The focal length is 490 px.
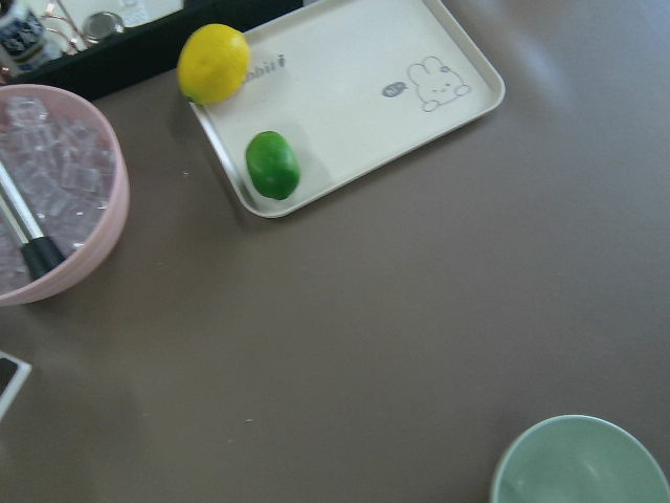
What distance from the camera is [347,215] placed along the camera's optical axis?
0.499 metres

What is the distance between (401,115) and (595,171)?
20.8cm

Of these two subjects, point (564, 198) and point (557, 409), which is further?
point (564, 198)

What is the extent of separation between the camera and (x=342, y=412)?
43.8 cm

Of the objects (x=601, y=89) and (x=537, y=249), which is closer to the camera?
(x=537, y=249)

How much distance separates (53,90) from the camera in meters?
0.449

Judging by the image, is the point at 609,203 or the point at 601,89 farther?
the point at 601,89

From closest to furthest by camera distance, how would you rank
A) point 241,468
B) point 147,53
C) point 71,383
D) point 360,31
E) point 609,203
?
1. point 241,468
2. point 71,383
3. point 609,203
4. point 147,53
5. point 360,31

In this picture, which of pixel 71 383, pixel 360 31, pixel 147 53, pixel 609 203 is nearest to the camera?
pixel 71 383

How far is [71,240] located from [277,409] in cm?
24.6

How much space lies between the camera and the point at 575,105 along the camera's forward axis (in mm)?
529

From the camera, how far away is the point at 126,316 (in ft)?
1.560

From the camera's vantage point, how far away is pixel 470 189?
0.503m

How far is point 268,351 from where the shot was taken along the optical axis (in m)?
0.459

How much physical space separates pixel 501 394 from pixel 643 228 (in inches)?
8.67

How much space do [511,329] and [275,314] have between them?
222 mm

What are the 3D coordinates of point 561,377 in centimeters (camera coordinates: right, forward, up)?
(20.4, 43.8, -11.1)

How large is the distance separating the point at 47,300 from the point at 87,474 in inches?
6.76

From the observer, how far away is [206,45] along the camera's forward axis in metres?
0.486

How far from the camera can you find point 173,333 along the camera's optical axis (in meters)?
0.469

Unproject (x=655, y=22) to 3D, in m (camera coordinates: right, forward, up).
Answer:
(0.370, 0.558, 0.268)

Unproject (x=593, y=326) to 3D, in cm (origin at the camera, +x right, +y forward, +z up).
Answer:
(23.9, 45.1, -6.7)

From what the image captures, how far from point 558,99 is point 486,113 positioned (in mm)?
84
